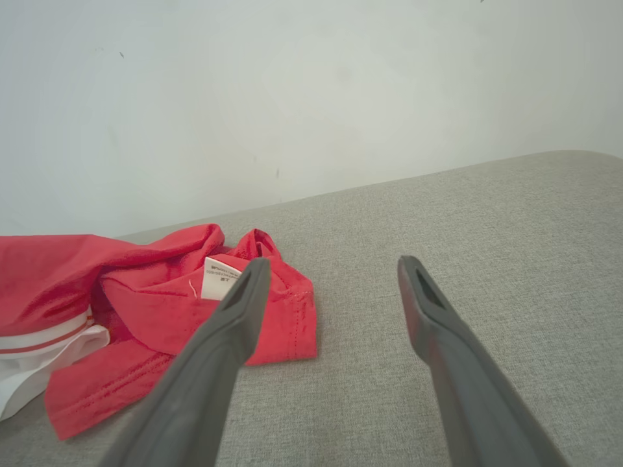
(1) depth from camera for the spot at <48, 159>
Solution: 66.2 centimetres
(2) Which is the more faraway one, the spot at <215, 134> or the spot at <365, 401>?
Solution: The spot at <215, 134>
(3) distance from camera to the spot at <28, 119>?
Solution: 62.9 centimetres
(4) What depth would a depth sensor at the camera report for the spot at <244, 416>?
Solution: 18.5 centimetres
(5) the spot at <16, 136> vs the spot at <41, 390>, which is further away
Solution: The spot at <16, 136>
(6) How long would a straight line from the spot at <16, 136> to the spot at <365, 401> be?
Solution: 80.3 centimetres
